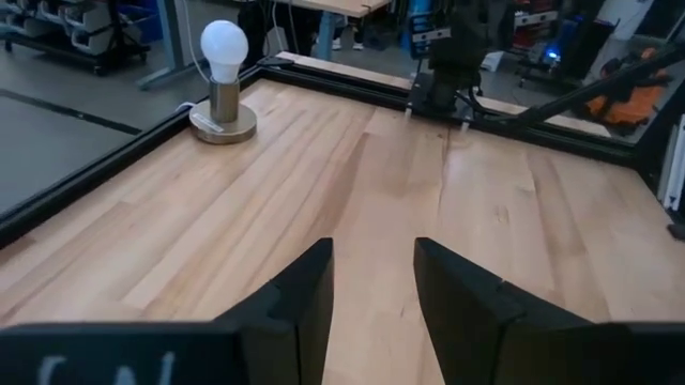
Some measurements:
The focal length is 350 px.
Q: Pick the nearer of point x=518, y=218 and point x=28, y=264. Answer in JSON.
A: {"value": "point x=28, y=264"}
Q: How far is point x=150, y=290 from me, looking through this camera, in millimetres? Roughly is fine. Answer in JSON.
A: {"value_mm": 306}
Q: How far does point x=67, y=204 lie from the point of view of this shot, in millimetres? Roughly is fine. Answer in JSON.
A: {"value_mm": 369}
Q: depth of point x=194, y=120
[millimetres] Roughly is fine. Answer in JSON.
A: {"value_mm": 495}
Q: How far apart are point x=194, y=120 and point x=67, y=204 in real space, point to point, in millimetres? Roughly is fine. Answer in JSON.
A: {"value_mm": 191}
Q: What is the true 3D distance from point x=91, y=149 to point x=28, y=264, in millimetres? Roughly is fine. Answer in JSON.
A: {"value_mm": 1903}
